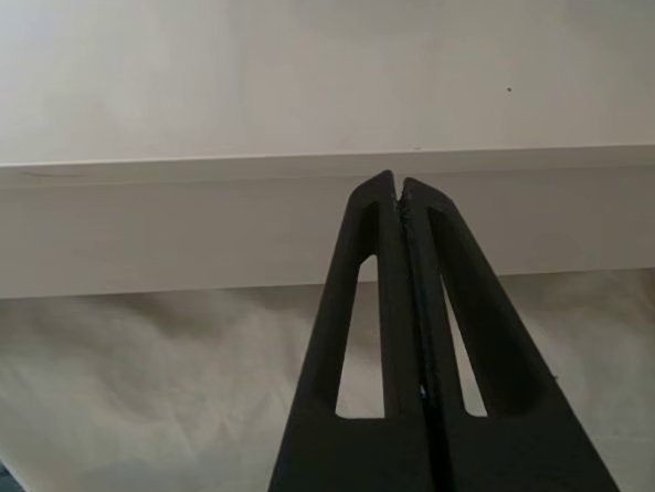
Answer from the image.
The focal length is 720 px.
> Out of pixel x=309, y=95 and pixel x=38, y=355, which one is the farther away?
I'd go with pixel x=38, y=355.
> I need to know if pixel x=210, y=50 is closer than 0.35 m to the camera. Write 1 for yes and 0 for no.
0
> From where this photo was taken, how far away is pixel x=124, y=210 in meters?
About 0.375 m.
